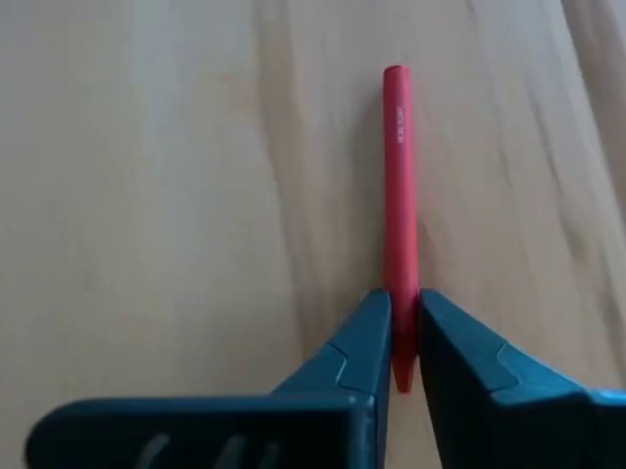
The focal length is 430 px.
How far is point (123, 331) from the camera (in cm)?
9.9
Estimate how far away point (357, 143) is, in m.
0.11
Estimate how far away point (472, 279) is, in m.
0.11
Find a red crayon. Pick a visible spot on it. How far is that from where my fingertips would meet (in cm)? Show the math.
Where the fingertips would meet: at (408, 307), depth ≈ 10.9 cm
Red crayon: at (397, 183), depth ≈ 10.3 cm
Forward = object depth - fingertip depth = 10.3 - 10.9 = -0.6 cm
Right of the fingertips ≈ -0.3 cm
Down from the fingertips ≈ -3.1 cm
Total distance = √(forward² + right² + down²) = √((-0.6)² + (-0.3)² + (-3.1)²) = 3.2 cm
